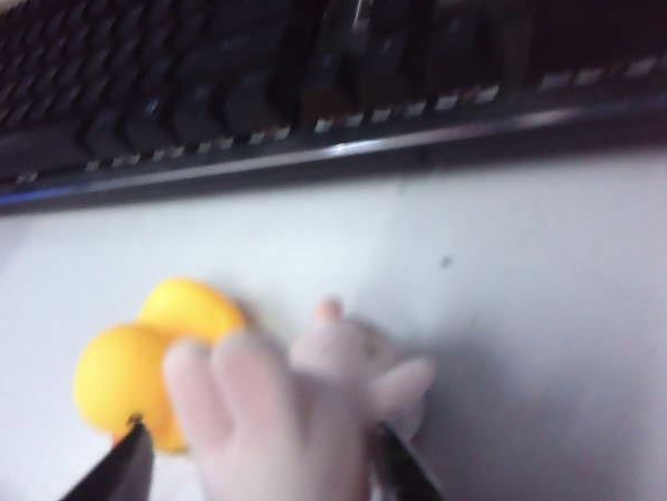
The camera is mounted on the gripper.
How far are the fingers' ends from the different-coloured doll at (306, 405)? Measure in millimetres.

14 mm.

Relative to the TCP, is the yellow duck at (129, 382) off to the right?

Nope.

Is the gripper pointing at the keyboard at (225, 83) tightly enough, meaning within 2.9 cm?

Nope.

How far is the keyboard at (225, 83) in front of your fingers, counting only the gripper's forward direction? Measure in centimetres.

11.0 cm.

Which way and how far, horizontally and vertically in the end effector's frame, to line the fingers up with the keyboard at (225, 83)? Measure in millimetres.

Left by 22 mm; up by 32 mm.

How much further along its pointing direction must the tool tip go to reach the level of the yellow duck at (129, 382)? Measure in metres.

0.025 m.

